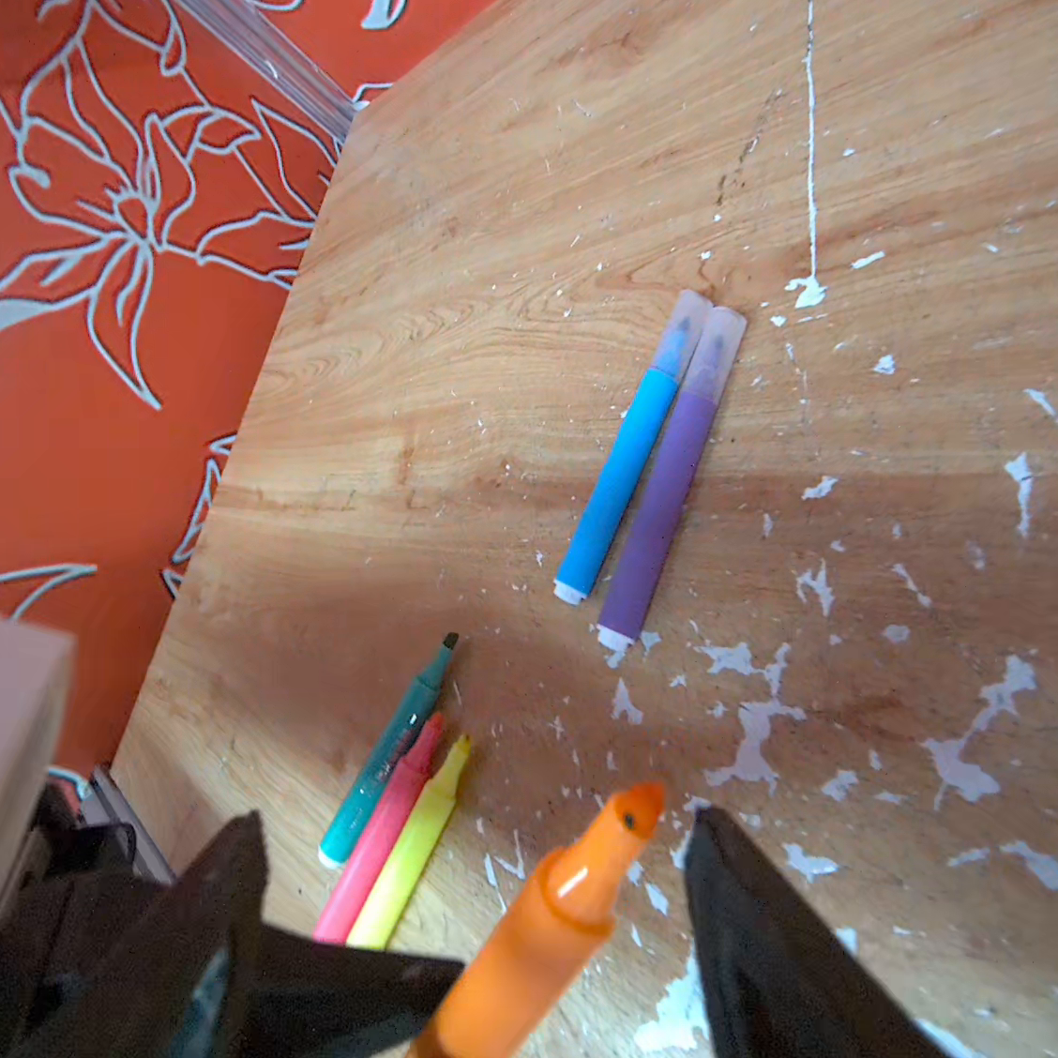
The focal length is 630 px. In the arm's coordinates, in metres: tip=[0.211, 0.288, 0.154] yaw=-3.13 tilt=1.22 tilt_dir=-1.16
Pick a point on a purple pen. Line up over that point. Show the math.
Purple pen: at (702, 389)
Where the gripper would land: (471, 843)
Error right in the image ≈ 0.002 m
Error up in the image ≈ 0.155 m
Image right, in the arm's axes = (cos(yaw), sin(yaw)) = (cos(-3.13), sin(-3.13)) = (-1.000, -0.012)
Image up, in the arm's axes = (-sin(yaw), cos(yaw)) = (0.012, -1.000)
Move = error right × image right + error up × image up = 0.002 × (-1.000, -0.012) + 0.155 × (0.012, -1.000) = (0.000, -0.155) m
New position = tip + move = (0.211, 0.288) + (0.000, -0.155) = (0.211, 0.133) m
Length of the move = √(0.000² + (-0.155)²) = 0.155 m
Lined up to begin with (within 0.02 m)? 0.155 ≥ 0.02, so no
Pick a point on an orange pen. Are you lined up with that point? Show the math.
Orange pen: at (551, 932)
Where the gripper would land: (471, 843)
Error right in the image ≈ -0.002 m
Error up in the image ≈ -0.011 m
Image right, in the arm's axes = (cos(yaw), sin(yaw)) = (cos(-3.13), sin(-3.13)) = (-1.000, -0.012)
Image up, in the arm's axes = (-sin(yaw), cos(yaw)) = (0.012, -1.000)
Move = error right × image right + error up × image up = -0.002 × (-1.000, -0.012) + (-0.011) × (0.012, -1.000) = (0.002, 0.011) m
New position = tip + move = (0.211, 0.288) + (0.002, 0.011) = (0.213, 0.299) m
Length of the move = √(0.002² + 0.011²) = 0.011 m
Lined up (within 0.02 m)? 0.011 < 0.02, so yes
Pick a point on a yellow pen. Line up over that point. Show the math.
Yellow pen: at (408, 858)
Where the gripper would land: (471, 843)
Error right in the image ≈ -0.168 m
Error up in the image ≈ 0.012 m, ignoring height (the point only appears below the landing spot because of the viewpoint)
Image right, in the arm's axes = (cos(yaw), sin(yaw)) = (cos(-3.13), sin(-3.13)) = (-1.000, -0.012)
Image up, in the arm's axes = (-sin(yaw), cos(yaw)) = (0.012, -1.000)
Move = error right × image right + error up × image up = -0.168 × (-1.000, -0.012) + 0.012 × (0.012, -1.000) = (0.168, -0.010) m
New position = tip + move = (0.211, 0.288) + (0.168, -0.010) = (0.379, 0.278) m
Length of the move = √(0.168² + (-0.010)²) = 0.168 m
Lined up to begin with (within 0.02 m)? 0.168 ≥ 0.02, so no
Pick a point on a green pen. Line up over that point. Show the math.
Green pen: at (427, 686)
Where the gripper would land: (471, 843)
Error right in the image ≈ -0.159 m
Error up in the image ≈ 0.080 m
Image right, in the arm's axes = (cos(yaw), sin(yaw)) = (cos(-3.13), sin(-3.13)) = (-1.000, -0.012)
Image up, in the arm's axes = (-sin(yaw), cos(yaw)) = (0.012, -1.000)
Move = error right × image right + error up × image up = -0.159 × (-1.000, -0.012) + 0.080 × (0.012, -1.000) = (0.160, -0.078) m
New position = tip + move = (0.211, 0.288) + (0.160, -0.078) = (0.371, 0.210) m
Length of the move = √(0.160² + (-0.078)²) = 0.178 m
Lined up to begin with (within 0.02 m)? 0.178 ≥ 0.02, so no
